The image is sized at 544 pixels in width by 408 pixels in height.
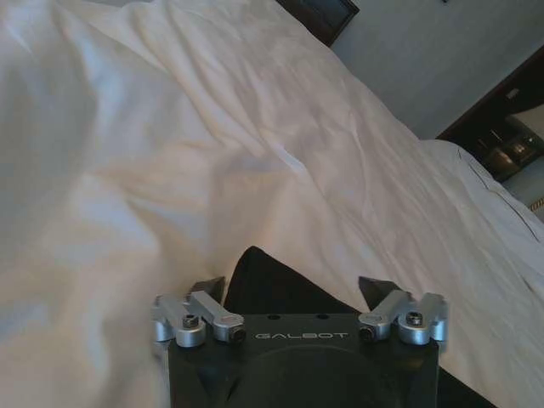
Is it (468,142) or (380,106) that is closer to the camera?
(380,106)

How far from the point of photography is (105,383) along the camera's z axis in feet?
0.445

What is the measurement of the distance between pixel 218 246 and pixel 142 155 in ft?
0.288

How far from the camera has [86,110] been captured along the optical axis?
0.223 metres

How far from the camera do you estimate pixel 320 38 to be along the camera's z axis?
2733 millimetres

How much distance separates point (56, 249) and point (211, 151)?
13.8 centimetres

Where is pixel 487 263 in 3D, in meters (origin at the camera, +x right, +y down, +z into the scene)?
(0.436, 0.110, 0.678)

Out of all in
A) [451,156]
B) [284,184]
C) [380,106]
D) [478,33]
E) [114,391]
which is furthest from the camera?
[478,33]

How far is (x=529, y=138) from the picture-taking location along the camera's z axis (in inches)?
88.03

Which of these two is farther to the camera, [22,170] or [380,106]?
[380,106]

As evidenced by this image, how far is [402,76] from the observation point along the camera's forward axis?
129.26 inches

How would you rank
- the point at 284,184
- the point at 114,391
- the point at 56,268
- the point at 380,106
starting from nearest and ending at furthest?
the point at 114,391 → the point at 56,268 → the point at 284,184 → the point at 380,106

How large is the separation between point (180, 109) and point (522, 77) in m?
3.827

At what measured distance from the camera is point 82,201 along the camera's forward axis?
0.634 feet

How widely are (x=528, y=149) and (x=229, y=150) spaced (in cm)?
267.3

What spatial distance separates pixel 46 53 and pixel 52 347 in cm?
17.6

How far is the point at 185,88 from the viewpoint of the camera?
1.071ft

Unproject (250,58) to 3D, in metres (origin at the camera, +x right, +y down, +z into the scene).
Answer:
(-0.036, -0.232, 0.513)

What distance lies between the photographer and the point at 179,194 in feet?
0.722

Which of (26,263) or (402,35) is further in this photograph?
(402,35)

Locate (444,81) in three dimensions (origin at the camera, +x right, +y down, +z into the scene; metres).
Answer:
(1.676, -1.259, 3.272)

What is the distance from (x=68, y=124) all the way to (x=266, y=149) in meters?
0.175

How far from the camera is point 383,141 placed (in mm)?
824
